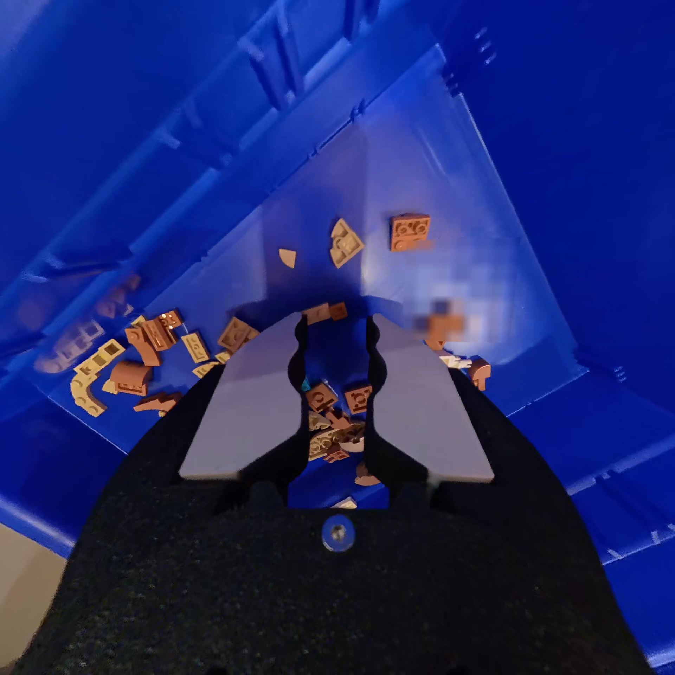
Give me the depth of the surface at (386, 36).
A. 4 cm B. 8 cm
B. 8 cm

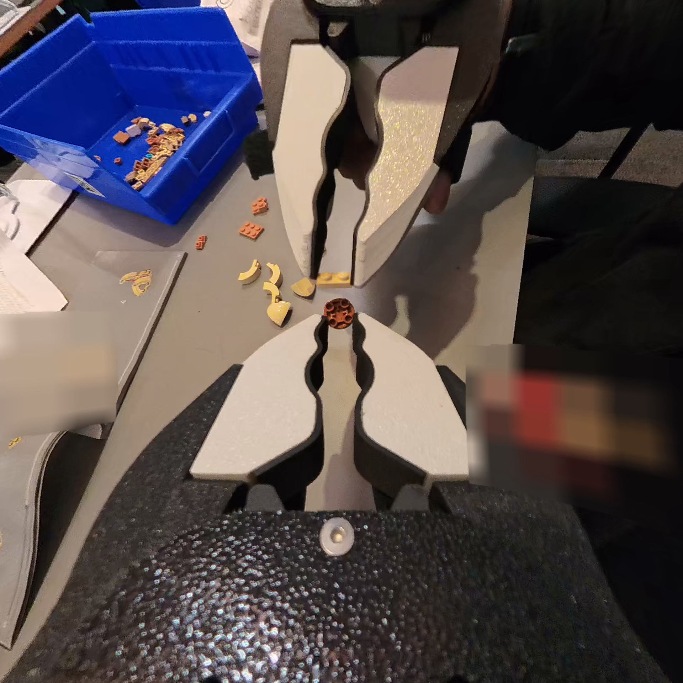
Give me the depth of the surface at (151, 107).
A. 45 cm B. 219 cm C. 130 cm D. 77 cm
A. 45 cm

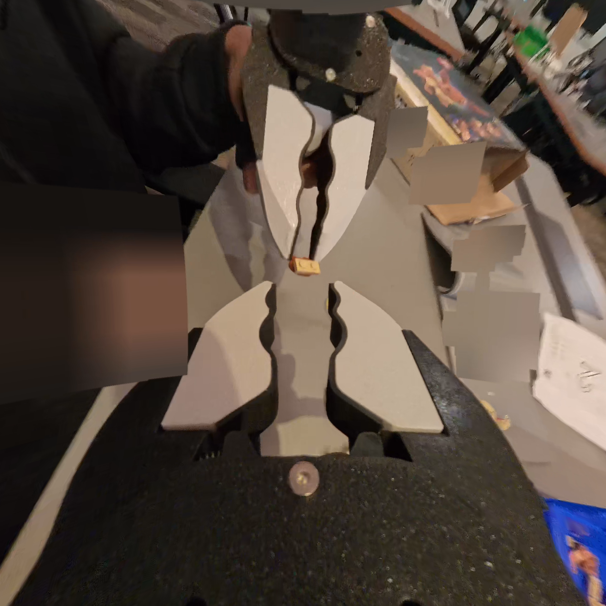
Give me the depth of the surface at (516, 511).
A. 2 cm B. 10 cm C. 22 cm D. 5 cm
D. 5 cm

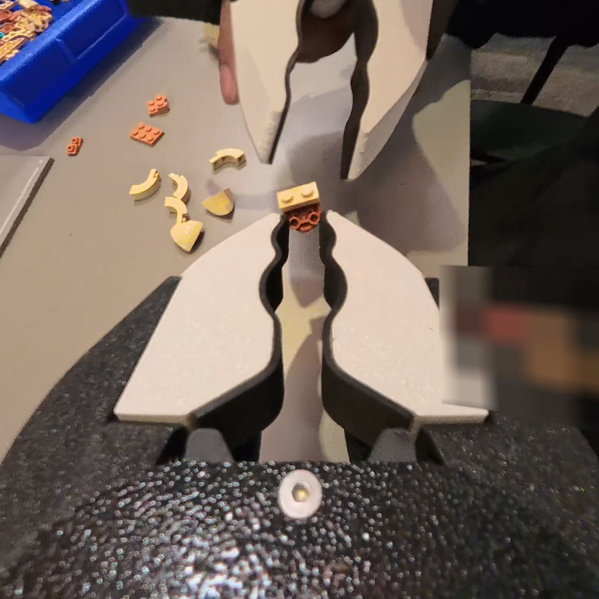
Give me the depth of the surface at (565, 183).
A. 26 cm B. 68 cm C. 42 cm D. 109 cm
A. 26 cm

